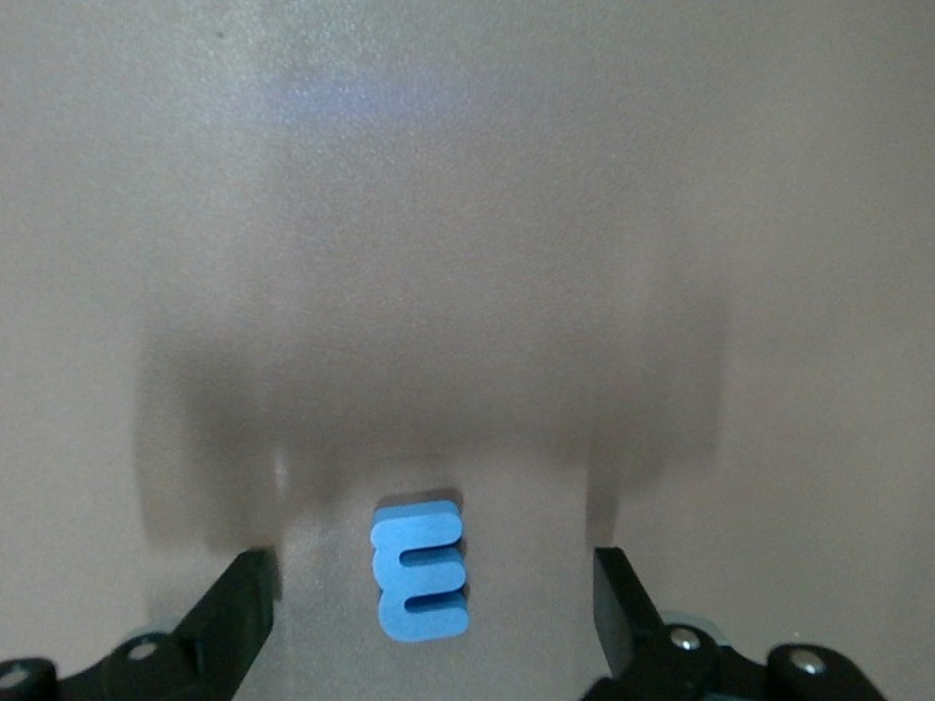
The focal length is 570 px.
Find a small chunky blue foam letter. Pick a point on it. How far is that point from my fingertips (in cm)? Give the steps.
Where the fingertips would meet: at (433, 558), depth ≈ 16.4 cm
Small chunky blue foam letter: at (420, 573), depth ≈ 14.5 cm
Ahead = object depth − fingertip depth = 14.5 − 16.4 = -1.9 cm
Right of the fingertips ≈ -0.2 cm
Down from the fingertips ≈ -0.3 cm
Straight-line distance = √(ahead² + right² + down²) = √((-1.9)² + (-0.2)² + (-0.3)²) = 1.9 cm
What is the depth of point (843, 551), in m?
0.178
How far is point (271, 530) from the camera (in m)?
0.149
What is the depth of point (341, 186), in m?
0.135
